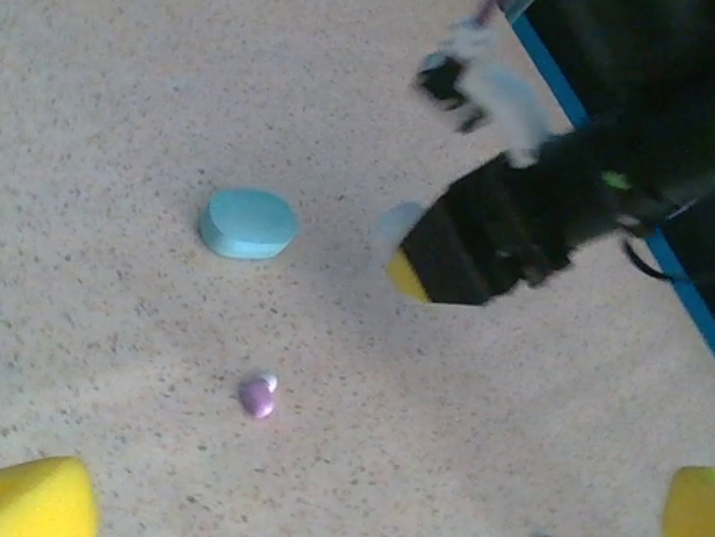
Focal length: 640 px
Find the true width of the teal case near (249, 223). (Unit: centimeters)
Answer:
4.5 centimeters
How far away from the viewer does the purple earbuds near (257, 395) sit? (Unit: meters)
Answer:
0.351 meters
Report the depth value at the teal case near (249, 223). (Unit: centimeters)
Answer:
39.1 centimeters
